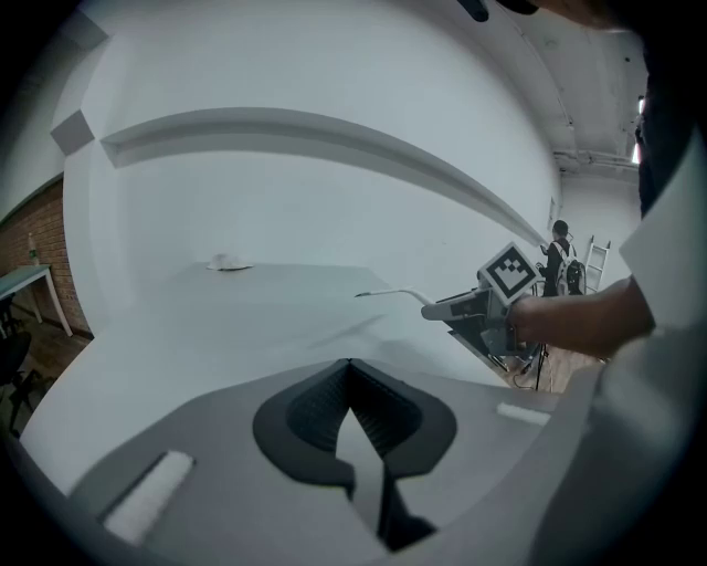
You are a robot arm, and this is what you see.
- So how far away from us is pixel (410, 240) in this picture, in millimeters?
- 1072 millimeters, roughly.
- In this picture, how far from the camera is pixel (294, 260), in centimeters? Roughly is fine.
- The depth is 89 centimeters.
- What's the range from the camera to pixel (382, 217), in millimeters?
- 949 millimeters.
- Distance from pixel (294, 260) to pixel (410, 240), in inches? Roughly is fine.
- About 30 inches, straight-line.
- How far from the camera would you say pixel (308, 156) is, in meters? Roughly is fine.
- Pixel (308, 156) sits about 0.71 meters away.
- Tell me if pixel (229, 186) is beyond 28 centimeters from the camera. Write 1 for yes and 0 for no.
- 1
